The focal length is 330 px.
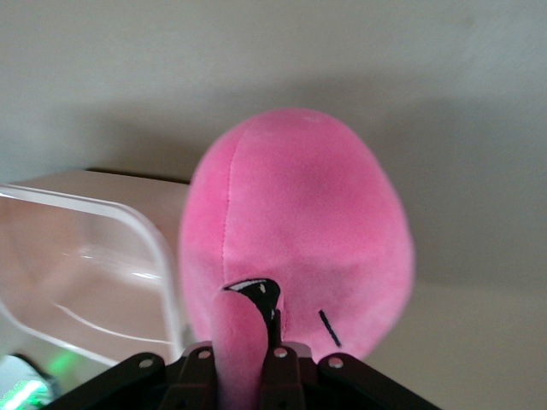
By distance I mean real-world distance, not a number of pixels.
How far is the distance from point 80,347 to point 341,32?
507mm

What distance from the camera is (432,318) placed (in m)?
0.386

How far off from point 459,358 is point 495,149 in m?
0.253

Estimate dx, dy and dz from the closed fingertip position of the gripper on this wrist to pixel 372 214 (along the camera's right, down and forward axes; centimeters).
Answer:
(6.0, -5.5, 0.4)

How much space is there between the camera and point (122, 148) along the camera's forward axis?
461 millimetres

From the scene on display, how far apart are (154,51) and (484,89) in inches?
13.77

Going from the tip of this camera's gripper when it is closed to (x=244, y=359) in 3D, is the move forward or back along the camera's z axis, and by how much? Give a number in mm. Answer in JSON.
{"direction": "back", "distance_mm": 62}

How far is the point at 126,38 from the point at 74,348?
41.4cm

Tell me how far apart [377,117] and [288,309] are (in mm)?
237

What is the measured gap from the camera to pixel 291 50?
0.331 meters

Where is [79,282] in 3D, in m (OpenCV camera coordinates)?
(-0.323, 0.125, 0.541)

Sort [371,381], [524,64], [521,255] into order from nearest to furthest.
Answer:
[371,381], [524,64], [521,255]

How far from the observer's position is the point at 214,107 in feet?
1.267

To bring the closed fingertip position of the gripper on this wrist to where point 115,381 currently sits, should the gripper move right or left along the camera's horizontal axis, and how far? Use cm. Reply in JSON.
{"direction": "left", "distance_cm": 3.9}

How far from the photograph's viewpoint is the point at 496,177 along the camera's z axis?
30.7cm

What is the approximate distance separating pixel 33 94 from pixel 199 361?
547 mm

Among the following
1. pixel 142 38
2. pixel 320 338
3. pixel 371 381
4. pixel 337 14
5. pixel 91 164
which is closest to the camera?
pixel 371 381

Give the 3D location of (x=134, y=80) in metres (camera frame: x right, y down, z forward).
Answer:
(-0.177, -0.158, 0.413)

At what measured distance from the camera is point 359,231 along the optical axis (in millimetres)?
165

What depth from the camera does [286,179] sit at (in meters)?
0.164

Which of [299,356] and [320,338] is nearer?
[299,356]

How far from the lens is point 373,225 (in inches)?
6.56

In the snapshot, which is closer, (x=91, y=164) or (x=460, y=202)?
(x=460, y=202)

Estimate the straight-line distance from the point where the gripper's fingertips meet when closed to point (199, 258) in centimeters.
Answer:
4.3

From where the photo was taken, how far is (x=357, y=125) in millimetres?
335

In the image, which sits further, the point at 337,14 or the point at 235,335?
the point at 337,14

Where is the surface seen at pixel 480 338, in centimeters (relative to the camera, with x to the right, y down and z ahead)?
(23.4, 15.1, 37.3)
